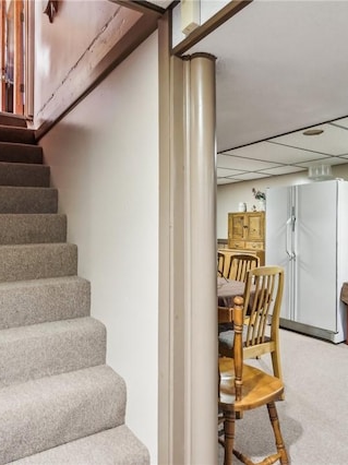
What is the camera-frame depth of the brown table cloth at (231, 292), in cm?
260.9
